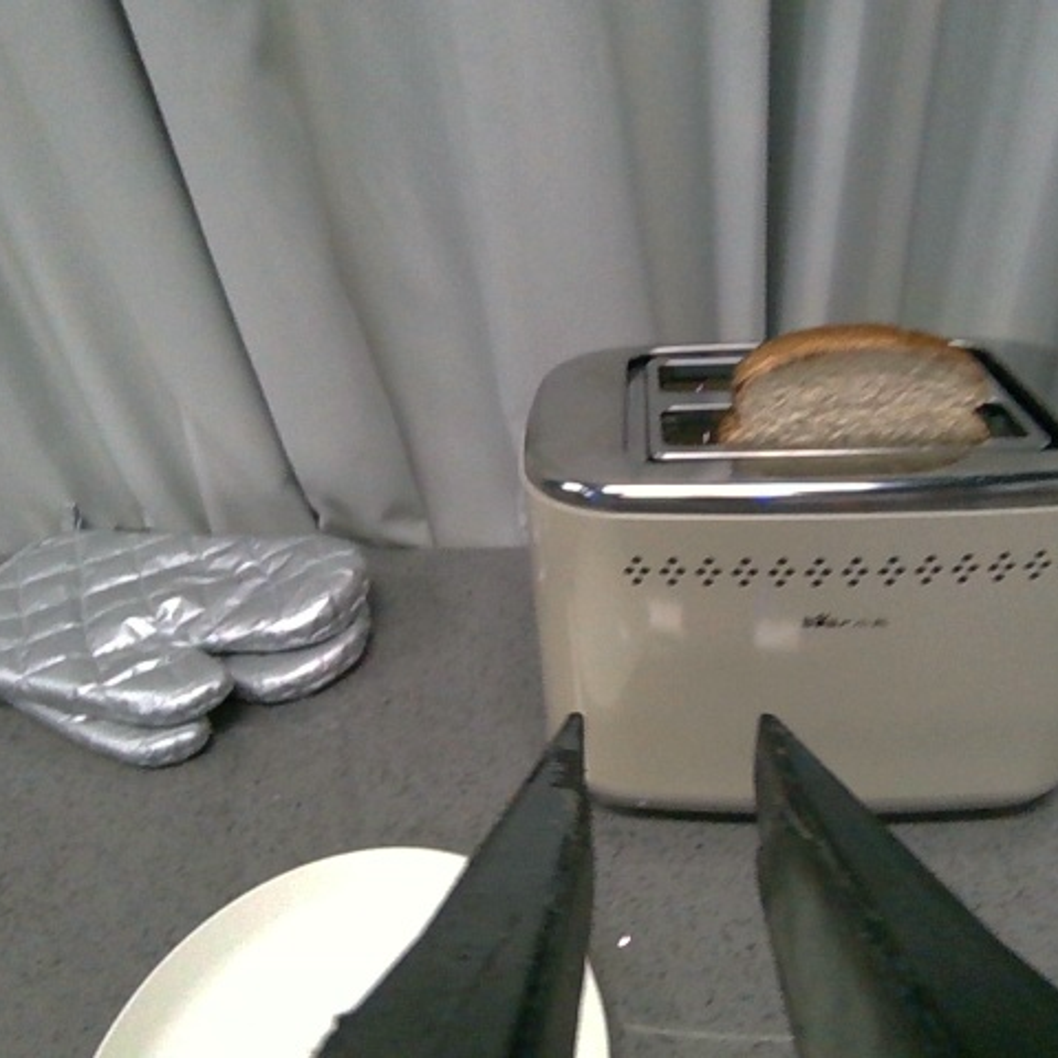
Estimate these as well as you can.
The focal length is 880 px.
Give me a length estimate for the bread. Round it.
Answer:
10 centimetres
what depth is the toaster at
Round it.
Answer:
33 centimetres
How far does the bread lie from the point of view of this shot? Round it.
Answer:
33 centimetres
